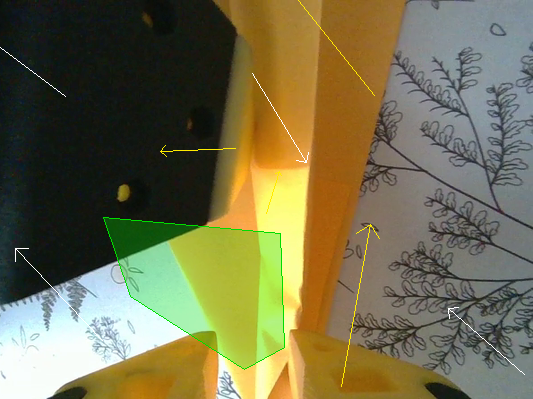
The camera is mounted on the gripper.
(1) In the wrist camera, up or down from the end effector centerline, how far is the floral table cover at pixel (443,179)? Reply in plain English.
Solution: 0.040 m up in the wrist view.
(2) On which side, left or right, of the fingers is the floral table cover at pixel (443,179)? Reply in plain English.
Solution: The answer is right.
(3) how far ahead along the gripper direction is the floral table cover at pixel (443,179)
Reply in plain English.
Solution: That'd be 0.020 m.
